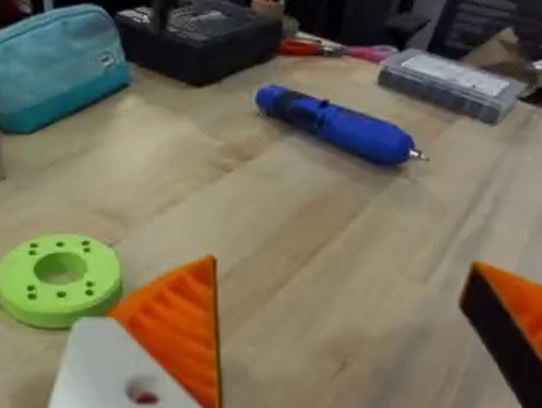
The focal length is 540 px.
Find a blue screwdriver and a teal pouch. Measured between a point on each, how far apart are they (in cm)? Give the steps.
Blue screwdriver: pixel (366, 135), depth ~ 61.4 cm
Teal pouch: pixel (47, 65), depth ~ 60.0 cm
Difference across the image ~ 36.2 cm
Depth difference = 61.4 - 60.0 = 1.4 cm
Distance = sqrt(difference across the image**2 + depth difference**2) = sqrt(36.2**2 + 1.4**2) = 36.2 cm
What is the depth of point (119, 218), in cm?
48.9
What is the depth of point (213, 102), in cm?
72.2
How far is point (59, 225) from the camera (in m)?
0.471
